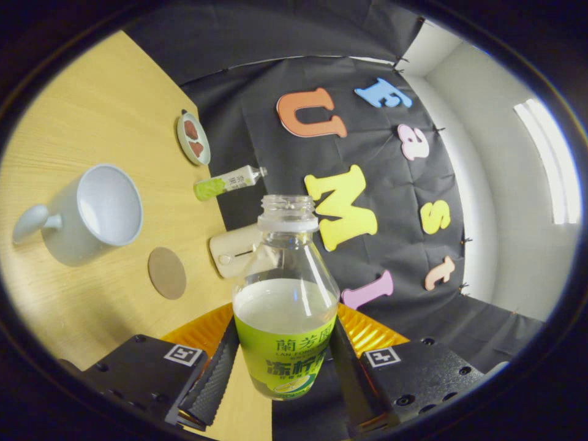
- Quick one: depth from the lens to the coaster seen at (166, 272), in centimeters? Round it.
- The coaster seen at (166, 272) sits about 30 cm away.
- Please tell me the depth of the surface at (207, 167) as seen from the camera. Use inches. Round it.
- About 26 in from the camera.
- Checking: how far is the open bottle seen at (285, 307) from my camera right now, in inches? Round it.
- It's 4 in away.
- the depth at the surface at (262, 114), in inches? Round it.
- That's 28 in.
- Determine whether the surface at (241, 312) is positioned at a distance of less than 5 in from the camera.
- yes
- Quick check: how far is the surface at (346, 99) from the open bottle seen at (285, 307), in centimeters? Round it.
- Close to 105 cm.
